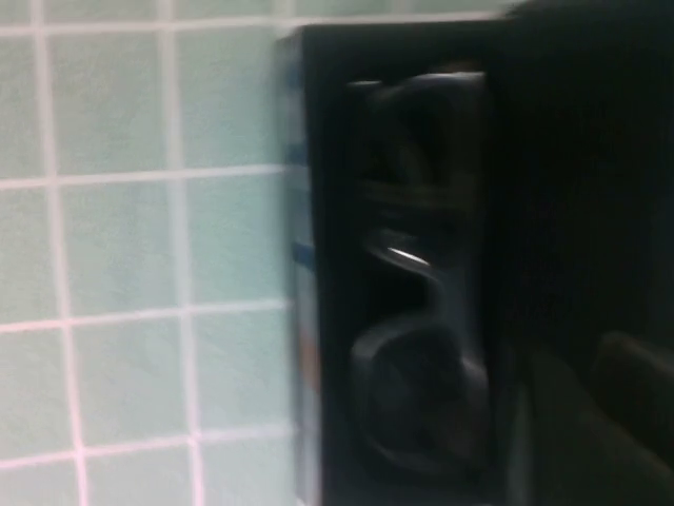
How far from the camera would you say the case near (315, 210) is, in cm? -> The case near (315, 210) appears at a camera distance of 20.1 centimeters.
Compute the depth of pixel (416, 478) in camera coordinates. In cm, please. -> Relative to the camera, pixel (416, 478) sits at a depth of 21.0 centimeters.
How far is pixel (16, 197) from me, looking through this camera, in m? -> The camera is separated from pixel (16, 197) by 0.209 meters.
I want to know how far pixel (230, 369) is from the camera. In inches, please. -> The depth of pixel (230, 369) is 9.0 inches.
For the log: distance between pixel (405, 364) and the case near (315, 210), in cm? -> The distance separating pixel (405, 364) and the case near (315, 210) is roughly 5.7 centimeters.
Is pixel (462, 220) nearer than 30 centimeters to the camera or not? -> yes
